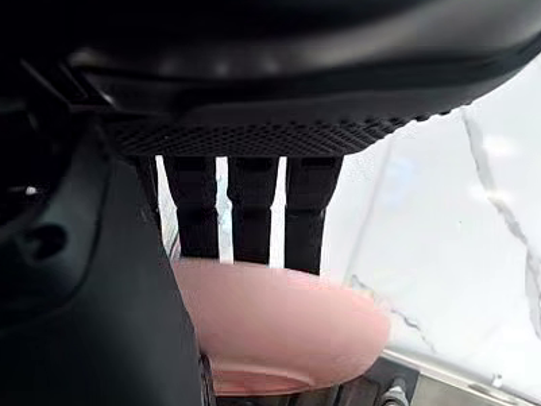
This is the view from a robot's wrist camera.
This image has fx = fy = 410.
Tell me: the surface at <306, 321> or the surface at <412, 244>, which is nearer the camera? Return JSON.
Answer:
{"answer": "surface at <306, 321>"}
Range to the surface at <529, 359> in cm? Return JSON.
Answer:
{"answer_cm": 39.6}
I want to know how far the surface at <464, 130> is from the camera. I need it in cm. Return JSON.
Answer:
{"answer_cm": 47.2}
What is the depth value of the surface at <301, 324> in cm? Return JSON.
Answer:
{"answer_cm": 10.2}
Depth estimate for the surface at <122, 157>, please. I need it in cm. Return JSON.
Answer:
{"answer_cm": 6.3}
How far back from the lens is the surface at <503, 192> in cm? Return JSON.
Answer:
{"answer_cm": 44.3}
